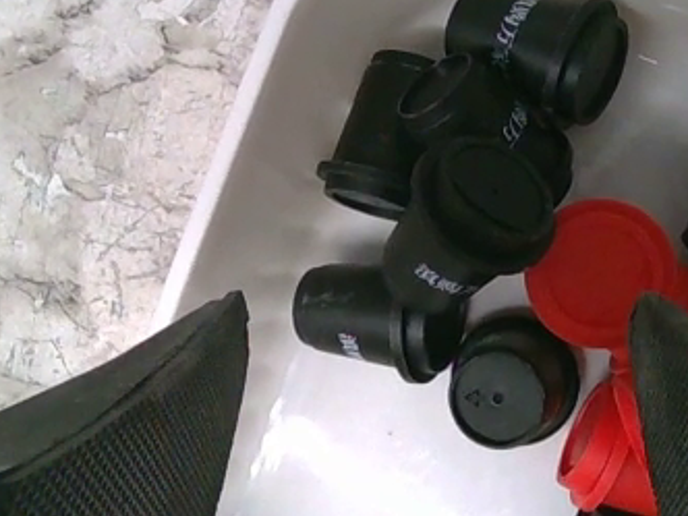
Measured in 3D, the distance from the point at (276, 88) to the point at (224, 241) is 4.1 cm.
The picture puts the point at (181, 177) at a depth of 27.8 cm.
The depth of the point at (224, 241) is 21.1 cm.
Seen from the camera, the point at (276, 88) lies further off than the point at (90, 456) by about 11.3 cm.
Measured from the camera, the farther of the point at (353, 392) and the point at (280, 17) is the point at (353, 392).
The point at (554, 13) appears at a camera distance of 20.3 cm.
